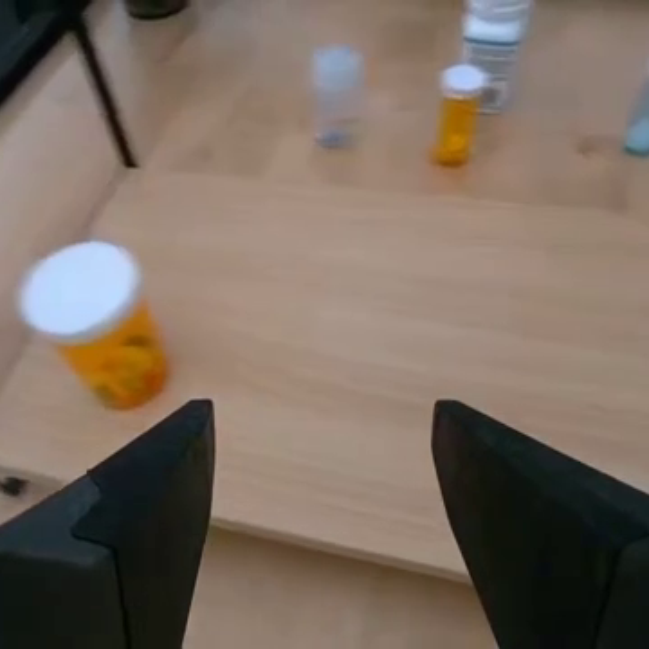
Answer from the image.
Operator: Which side of the orange bottle at 80,298 would you tap to send it away from the middle of the picture, left or right?
Robot: right
Operator: To centre the orange bottle at 80,298 in a zoomed-in view, which direction should the image itself be dragged, left or right?
Robot: right
